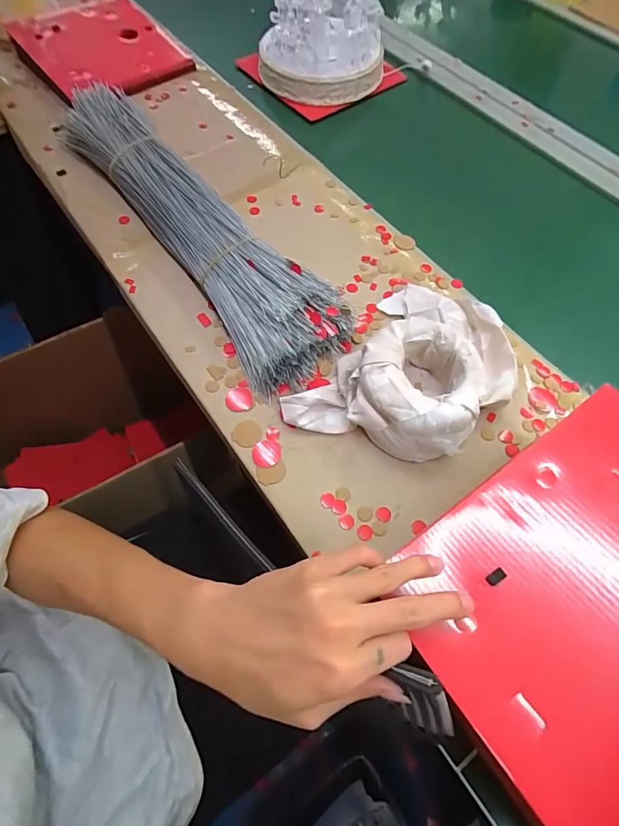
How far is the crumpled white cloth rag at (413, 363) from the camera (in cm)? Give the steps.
Opposite edges: (329, 435), (471, 297)
Physical size ≈ 19.9 cm
Size in pixels = √((471 - 329)² + (435 - 297)²) = 198 px
Focal length ≈ 400 px
Depth = focal length · physical size / size in pixels = 400 · 19.9 / 198 = 40.2 cm
